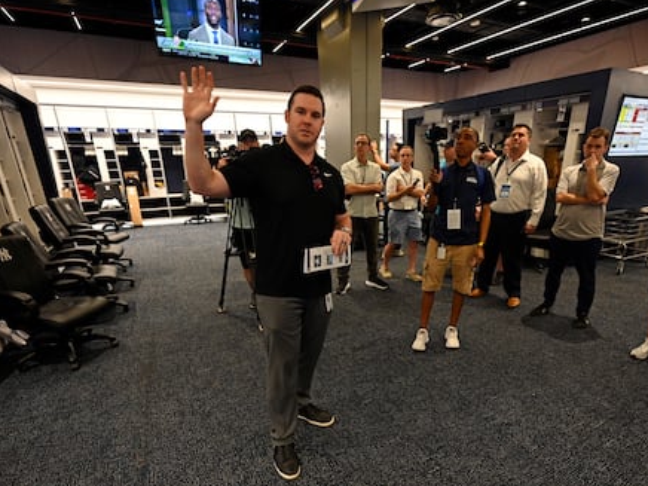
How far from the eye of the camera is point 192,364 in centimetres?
270

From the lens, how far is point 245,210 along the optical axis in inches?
122

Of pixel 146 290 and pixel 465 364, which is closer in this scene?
pixel 465 364

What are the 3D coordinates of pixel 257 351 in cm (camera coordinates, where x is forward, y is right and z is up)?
(280, -49, -86)

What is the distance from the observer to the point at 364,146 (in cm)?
350

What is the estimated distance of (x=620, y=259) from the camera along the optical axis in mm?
3994

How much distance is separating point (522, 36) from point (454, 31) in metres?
1.87

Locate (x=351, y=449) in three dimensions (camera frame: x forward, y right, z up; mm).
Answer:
(1768, 160, -1079)

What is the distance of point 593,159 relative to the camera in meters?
2.39

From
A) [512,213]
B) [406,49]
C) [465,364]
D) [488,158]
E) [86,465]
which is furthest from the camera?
[406,49]

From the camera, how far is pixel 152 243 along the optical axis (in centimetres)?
709

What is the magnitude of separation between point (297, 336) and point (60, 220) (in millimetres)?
4955

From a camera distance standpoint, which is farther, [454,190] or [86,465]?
[454,190]

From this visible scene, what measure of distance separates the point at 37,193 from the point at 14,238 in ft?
13.7

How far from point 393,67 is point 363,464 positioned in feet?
38.5

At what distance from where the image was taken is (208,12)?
476 cm

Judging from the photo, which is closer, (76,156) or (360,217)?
(360,217)

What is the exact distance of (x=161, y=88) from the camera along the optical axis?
9.02 meters

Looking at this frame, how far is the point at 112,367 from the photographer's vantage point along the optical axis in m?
2.76

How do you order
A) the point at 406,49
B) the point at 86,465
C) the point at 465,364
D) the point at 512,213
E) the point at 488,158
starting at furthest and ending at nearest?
the point at 406,49 > the point at 488,158 > the point at 512,213 > the point at 465,364 > the point at 86,465

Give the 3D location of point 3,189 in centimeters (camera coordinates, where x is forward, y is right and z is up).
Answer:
(496, -401, 69)

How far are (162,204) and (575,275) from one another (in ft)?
30.7

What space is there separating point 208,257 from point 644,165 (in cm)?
678
